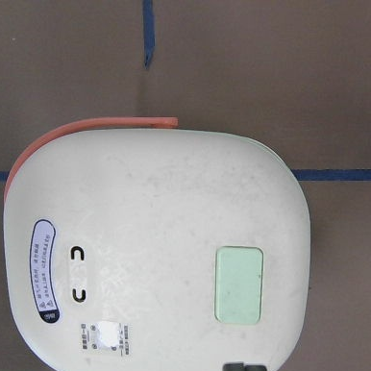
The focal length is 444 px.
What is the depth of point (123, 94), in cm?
41.8
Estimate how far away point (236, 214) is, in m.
0.240
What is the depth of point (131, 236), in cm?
24.9
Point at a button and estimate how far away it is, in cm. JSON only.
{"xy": [239, 284], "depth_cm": 24.7}
